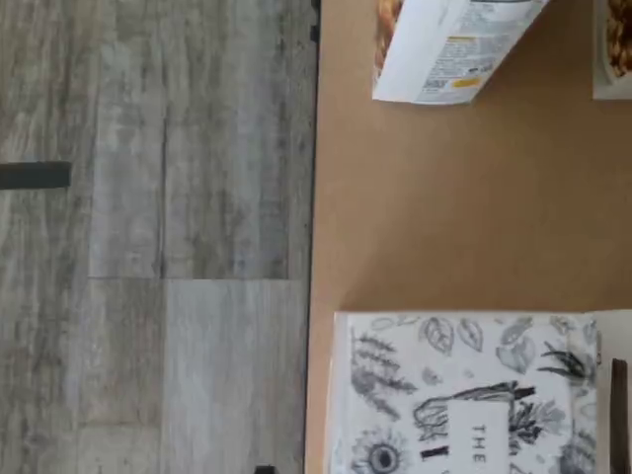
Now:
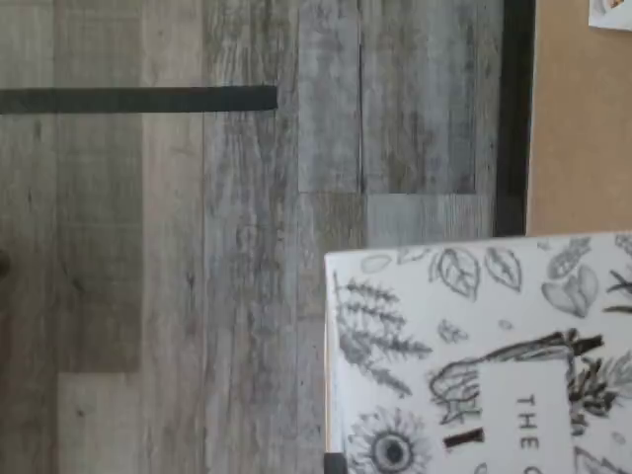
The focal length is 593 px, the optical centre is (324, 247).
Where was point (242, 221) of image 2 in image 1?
[23, 311]
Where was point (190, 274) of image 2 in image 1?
out of view
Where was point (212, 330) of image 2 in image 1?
out of view
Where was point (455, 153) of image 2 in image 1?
[267, 234]
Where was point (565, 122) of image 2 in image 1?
[347, 197]
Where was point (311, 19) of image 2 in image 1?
[112, 93]
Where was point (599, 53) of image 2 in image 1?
[383, 124]
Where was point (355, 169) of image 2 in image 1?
[155, 251]
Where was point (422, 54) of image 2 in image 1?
[230, 130]
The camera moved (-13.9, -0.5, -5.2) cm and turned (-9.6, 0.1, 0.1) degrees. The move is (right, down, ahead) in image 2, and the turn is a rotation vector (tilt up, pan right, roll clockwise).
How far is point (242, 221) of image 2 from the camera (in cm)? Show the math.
In image 1: (23, 311)
Lens distortion: small
Without the rotation = (23, 311) rotated by (9.6, -0.1, -0.1) degrees = (23, 212)
Shift in x = 23 - 242 = -219 px
Pixels from centre = 23 - 324 = -301 px
Depth = (focal length * move right - pixels from centre * move ahead) / shift = (593 * (-13.9) - (-301) * (-5.2)) / (-219) = (-8242.7 - 1565.2) / (-219) = -9807.9 / (-219) = 44.8 cm
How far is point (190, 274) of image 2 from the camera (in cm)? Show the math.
In image 1: out of view, so can't triangulate
Estimated depth ≈ 45.5 cm
